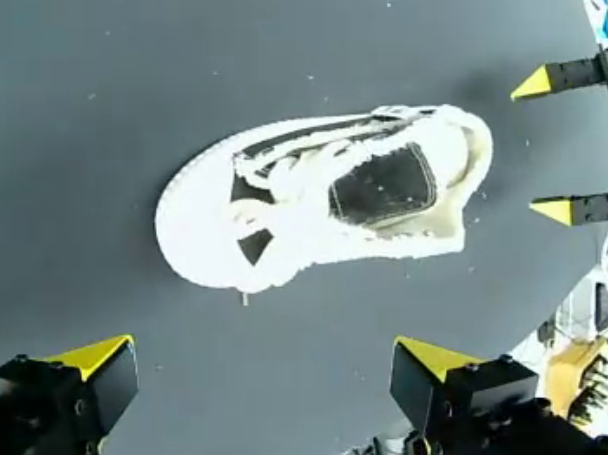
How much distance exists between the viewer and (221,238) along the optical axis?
21.1 cm

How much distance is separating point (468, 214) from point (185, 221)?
264mm

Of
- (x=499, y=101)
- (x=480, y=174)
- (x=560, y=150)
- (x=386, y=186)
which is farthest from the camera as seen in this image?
(x=560, y=150)

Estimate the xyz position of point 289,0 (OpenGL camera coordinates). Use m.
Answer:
(-0.008, 0.180, -0.253)

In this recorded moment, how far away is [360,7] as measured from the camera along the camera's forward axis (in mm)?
272

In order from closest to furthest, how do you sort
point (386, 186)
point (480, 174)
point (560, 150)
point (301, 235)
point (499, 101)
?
point (301, 235) < point (386, 186) < point (480, 174) < point (499, 101) < point (560, 150)

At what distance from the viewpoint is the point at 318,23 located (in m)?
0.263

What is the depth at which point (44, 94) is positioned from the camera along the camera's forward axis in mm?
203

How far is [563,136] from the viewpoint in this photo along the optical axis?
38.5 centimetres

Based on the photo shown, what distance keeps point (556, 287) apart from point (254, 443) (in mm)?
428

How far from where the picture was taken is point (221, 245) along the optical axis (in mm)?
213

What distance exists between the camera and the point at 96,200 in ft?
0.750

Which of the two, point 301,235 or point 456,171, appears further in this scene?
point 456,171

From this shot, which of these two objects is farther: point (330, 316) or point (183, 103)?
point (330, 316)

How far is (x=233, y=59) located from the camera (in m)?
0.246

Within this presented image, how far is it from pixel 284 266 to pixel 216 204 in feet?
0.177

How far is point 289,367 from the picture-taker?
296 mm

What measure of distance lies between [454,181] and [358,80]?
0.374 feet

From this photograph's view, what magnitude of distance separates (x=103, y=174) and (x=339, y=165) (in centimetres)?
16.3

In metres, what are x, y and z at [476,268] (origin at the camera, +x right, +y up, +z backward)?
(0.180, -0.043, -0.351)

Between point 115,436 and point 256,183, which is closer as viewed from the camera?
point 256,183

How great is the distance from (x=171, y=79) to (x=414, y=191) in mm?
183

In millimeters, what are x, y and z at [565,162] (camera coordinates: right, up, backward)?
(348, 80, -391)
